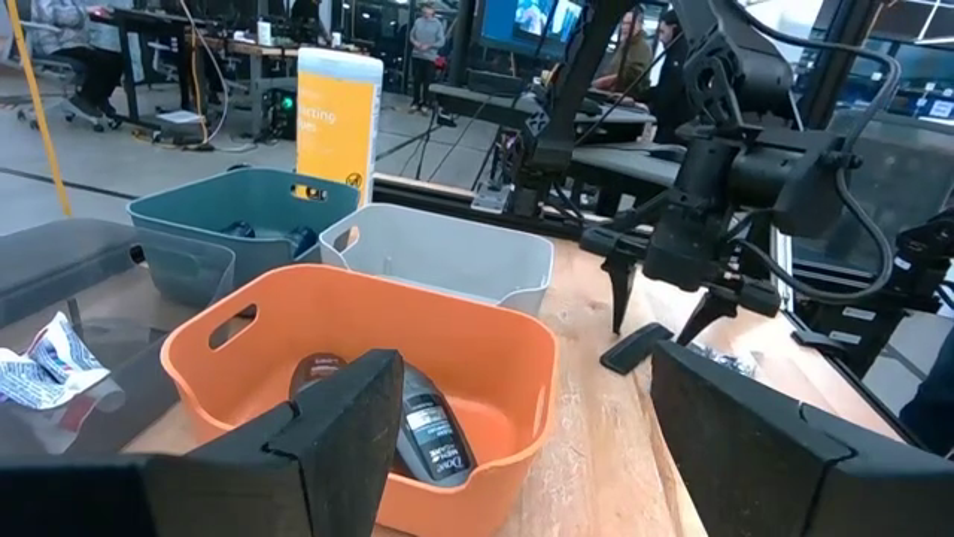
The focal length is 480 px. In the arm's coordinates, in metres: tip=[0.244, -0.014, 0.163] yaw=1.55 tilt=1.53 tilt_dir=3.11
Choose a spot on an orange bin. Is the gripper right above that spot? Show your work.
Orange bin: pixel (330, 311)
Where the gripper would land: below the image
Gap right in the image ~ -0.104 m
Gap up in the image ~ 0.223 m
Image right, in the arm's axes = (cos(yaw), sin(yaw)) = (cos(1.55), sin(1.55)) = (0.021, 1.000)
Image up, in the arm's axes = (-sin(yaw), cos(yaw)) = (-1.000, 0.021)
Move = gap right * image right + gap up * image up = -0.104 * (0.021, 1.000) + 0.223 * (-1.000, 0.021) = (-0.225, -0.099) m
Target = tip + move = (0.244, -0.014) + (-0.225, -0.099) = (0.019, -0.113) m
Distance to move = sqrt((-0.225)**2 + (-0.099)**2) = 0.246 m
Lined up (within 0.02 m)? 0.246 >= 0.02, so no
